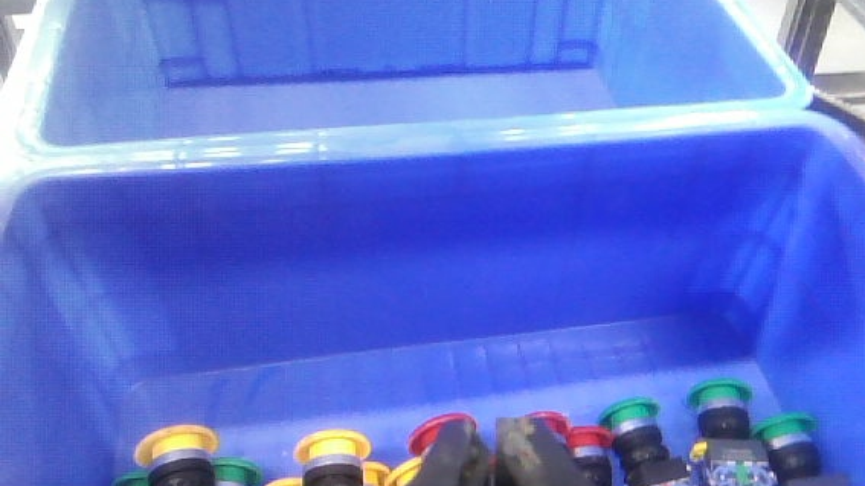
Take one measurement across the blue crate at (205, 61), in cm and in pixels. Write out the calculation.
Real size ≈ 43.3 cm
Opposite edges: (19, 66), (792, 66)
Apparent size = 792 - 19 = 773 px
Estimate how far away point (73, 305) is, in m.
0.371
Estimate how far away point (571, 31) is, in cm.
69.0
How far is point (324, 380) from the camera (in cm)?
45.9
